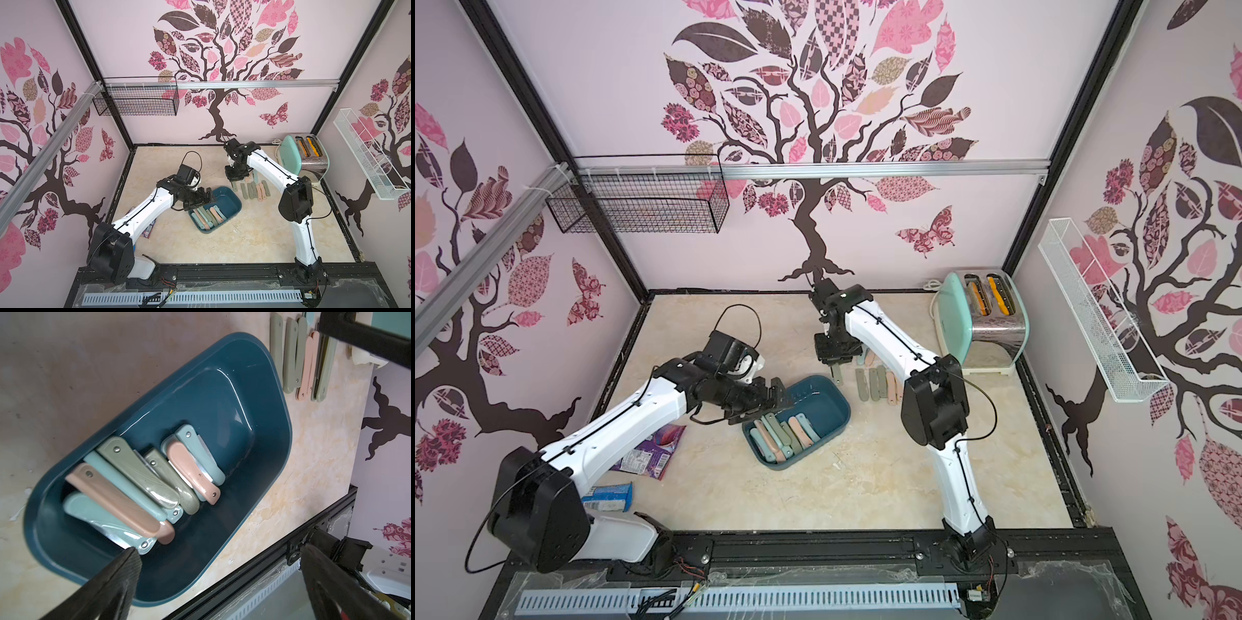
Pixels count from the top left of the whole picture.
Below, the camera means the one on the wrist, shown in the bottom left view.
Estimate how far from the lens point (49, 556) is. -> 11.6 cm
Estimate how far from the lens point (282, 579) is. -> 43.1 cm
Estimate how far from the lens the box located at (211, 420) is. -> 21.9 cm
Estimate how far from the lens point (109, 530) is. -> 16.9 cm
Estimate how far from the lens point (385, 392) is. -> 50.9 cm
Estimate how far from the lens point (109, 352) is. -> 15.5 cm
